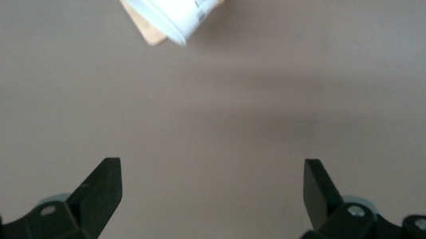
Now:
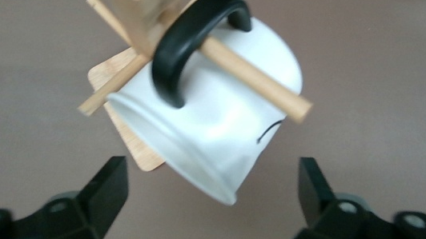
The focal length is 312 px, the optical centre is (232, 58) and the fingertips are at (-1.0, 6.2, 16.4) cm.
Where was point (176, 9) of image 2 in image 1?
out of view
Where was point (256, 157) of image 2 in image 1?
[197, 15]
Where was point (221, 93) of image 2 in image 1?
out of view
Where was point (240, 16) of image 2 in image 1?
out of view
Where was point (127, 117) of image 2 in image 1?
out of view
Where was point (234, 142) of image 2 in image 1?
[179, 3]
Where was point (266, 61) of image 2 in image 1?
out of view
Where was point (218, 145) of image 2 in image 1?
[169, 4]
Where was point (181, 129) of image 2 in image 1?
out of view
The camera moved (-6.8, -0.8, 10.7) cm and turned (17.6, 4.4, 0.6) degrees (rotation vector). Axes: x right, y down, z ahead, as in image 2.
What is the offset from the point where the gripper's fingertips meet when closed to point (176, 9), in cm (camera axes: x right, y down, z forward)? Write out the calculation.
Same point in image 1: out of view, so can't triangulate
Depth by eye ≈ 15.8 cm
Right of the camera = (x − centre x) × depth / focal length = (176 − 232) × 15.8 / 312 = -2.8 cm
Down from the camera = (y − centre y) × depth / focal length = (9 − 58) × 15.8 / 312 = -2.5 cm
From the fingertips = (right, down, depth) − fingertips = (-2.8, -2.5, 15.8) − (-1.0, 6.2, 16.4) = (-1.8, -8.7, -0.6) cm
Would the fingertips close on that exact spot? no
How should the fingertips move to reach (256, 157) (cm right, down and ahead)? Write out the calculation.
Same point in image 1: (197, 15)
Lens distortion: small
Corrected for the turn = (197, 15) rotated by (-17.6, -4.4, -0.6) degrees = (172, 112)
Disparity in x = 172 − 256 = -84 px
Pixels from centre = 172 − 232 = -60 px
Depth = (focal length × move right − pixels from centre × move ahead) / disparity = (312 × (-6.8) − (-60) × 10.7) / (-84) = (-2121.6 − (-642)) / (-84) = -1479.6 / (-84) = 17.6 cm
Right of the camera = (x − centre x) × depth / focal length = (256 − 232) × 17.6 / 312 = 1.4 cm
Down from the camera = (y − centre y) × depth / focal length = (157 − 58) × 17.6 / 312 = 5.6 cm
From the fingertips = (right, down, depth) − fingertips = (1.4, 5.6, 17.6) − (-1.0, 6.2, 16.4) = (2.4, -0.6, 1.2) cm
Would the fingertips close on that exact spot? maybe
